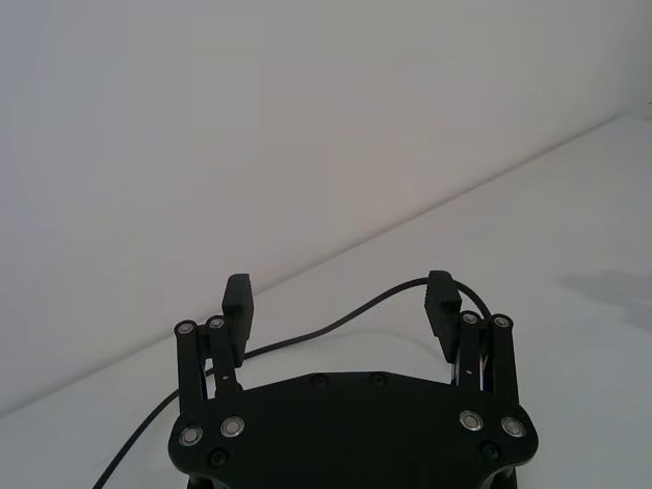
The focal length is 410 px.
Of the spot at (449, 122) and the spot at (82, 362), nearest the camera position is the spot at (82, 362).
The camera sees the spot at (306, 338) at a depth of 36.8 centimetres.
Looking through the camera, the spot at (234, 118) is about 36.7 centimetres away.
In camera coordinates, the spot at (438, 395) has a depth of 11.5 centimetres.
The picture puts the spot at (90, 23) at a depth of 29.6 centimetres.
Measured from the camera, the spot at (383, 354) is 32.9 centimetres away.
